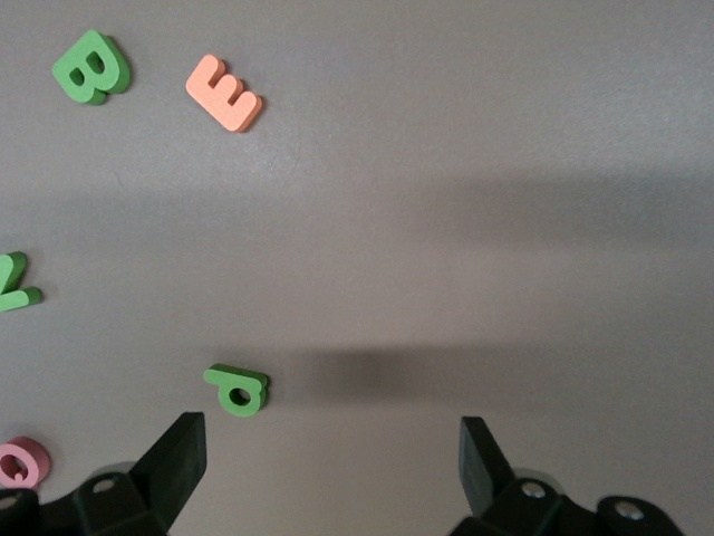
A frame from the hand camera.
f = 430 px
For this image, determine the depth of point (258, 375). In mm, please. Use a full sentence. Point (258, 375) sits 229 mm from the camera.
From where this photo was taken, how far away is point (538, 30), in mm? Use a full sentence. In this image, the depth of point (538, 30) is roughly 178 mm.
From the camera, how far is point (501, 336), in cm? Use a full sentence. Point (501, 336) sits 21 cm from the camera.
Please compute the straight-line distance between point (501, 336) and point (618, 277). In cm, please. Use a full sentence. Going straight from point (501, 336) to point (618, 277) covers 6 cm.
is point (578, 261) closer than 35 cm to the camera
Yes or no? yes
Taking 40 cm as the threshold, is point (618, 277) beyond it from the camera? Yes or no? no
